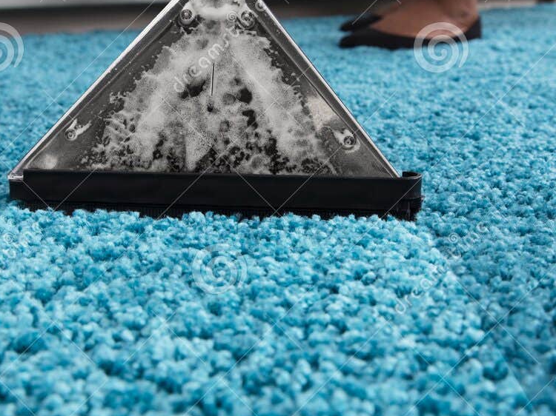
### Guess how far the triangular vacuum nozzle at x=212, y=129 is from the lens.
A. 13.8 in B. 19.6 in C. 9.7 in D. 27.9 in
D

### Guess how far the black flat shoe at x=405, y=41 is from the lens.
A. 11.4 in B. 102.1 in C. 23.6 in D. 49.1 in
D

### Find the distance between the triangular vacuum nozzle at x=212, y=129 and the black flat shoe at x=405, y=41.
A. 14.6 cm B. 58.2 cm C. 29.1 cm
B

